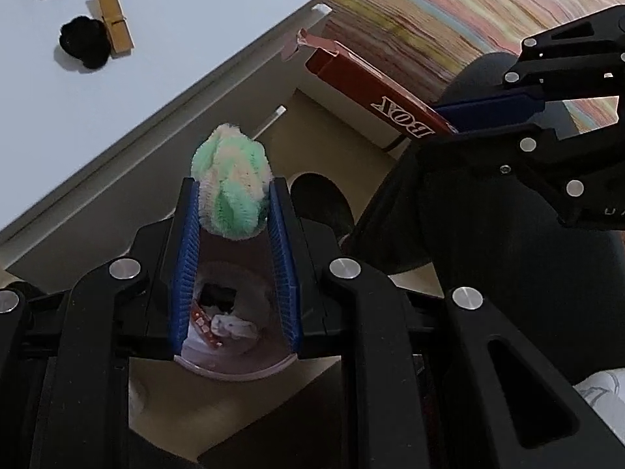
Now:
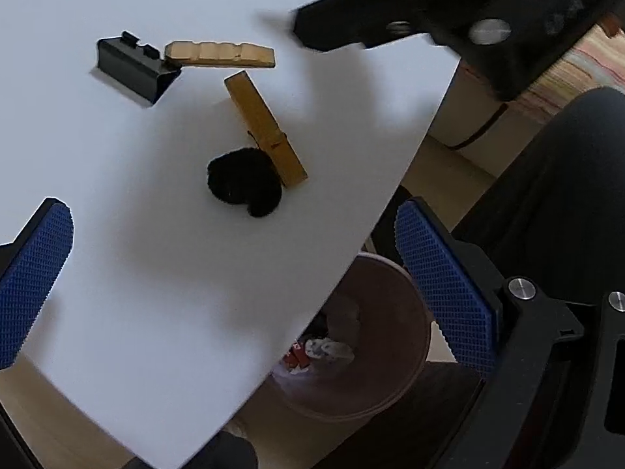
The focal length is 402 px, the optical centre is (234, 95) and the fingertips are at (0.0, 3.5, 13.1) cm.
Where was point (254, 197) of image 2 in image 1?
[83, 50]
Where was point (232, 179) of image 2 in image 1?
[71, 33]
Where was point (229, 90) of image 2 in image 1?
out of view
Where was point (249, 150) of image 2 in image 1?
[91, 20]
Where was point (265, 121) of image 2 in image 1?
[112, 7]
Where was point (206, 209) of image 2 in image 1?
[55, 61]
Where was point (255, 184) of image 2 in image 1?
[85, 40]
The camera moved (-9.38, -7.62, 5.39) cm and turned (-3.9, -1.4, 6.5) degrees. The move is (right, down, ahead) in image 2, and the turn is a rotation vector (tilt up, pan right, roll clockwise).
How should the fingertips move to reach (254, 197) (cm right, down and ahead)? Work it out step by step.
Same point in image 1: (83, 50)
Lens distortion: small
Corrected for the turn = (83, 50) rotated by (3.9, 1.4, -6.5) degrees = (87, 40)
Parallax in x = 87 - 254 = -167 px
Pixels from centre = 87 - 234 = -147 px
Depth = (focal length * move right - pixels from centre * move ahead) / parallax = (402 * (-9.38) - (-147) * 5.39) / (-167) = (-3770.76 - (-792.33)) / (-167) = -2978.43 / (-167) = 17.8 cm
Right of the camera = (x - centre x) * depth / focal length = (254 - 234) * 17.8 / 402 = 0.9 cm
Down from the camera = (y - centre y) * depth / focal length = (197 - 95) * 17.8 / 402 = 4.5 cm
Offset = (right, down, depth) - fingertips = (0.9, 4.5, 17.8) - (0.0, 3.5, 13.1) = (0.9, 1.0, 4.7) cm
Between the fingers? no
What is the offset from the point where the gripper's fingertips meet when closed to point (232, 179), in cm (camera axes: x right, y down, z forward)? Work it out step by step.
Same point in image 1: (71, 33)
Lens distortion: too large to triangulate
Estimated depth ~ 17.0 cm
Right of the camera = (x - centre x) * depth / focal length = (232 - 234) * 17.0 / 402 = -0.1 cm
Down from the camera = (y - centre y) * depth / focal length = (179 - 95) * 17.0 / 402 = 3.6 cm
Offset = (right, down, depth) - fingertips = (-0.1, 3.6, 17.0) - (0.0, 3.5, 13.1) = (-0.1, 0.1, 3.9) cm
Between the fingers? no
